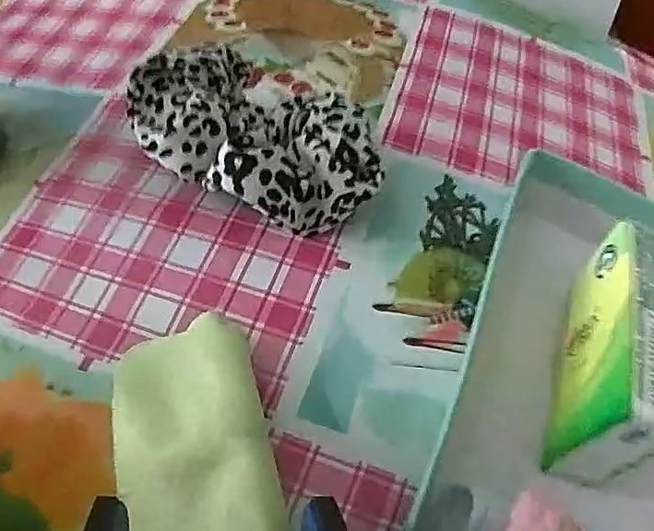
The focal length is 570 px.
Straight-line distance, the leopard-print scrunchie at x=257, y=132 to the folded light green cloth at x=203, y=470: 11.1 centimetres.
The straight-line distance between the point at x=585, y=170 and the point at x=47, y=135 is 21.4 centimetres.
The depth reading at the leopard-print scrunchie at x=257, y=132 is 18.7 centimetres.
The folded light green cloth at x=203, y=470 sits 13.3 centimetres from the camera.
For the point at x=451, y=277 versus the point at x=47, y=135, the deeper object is the point at x=47, y=135.
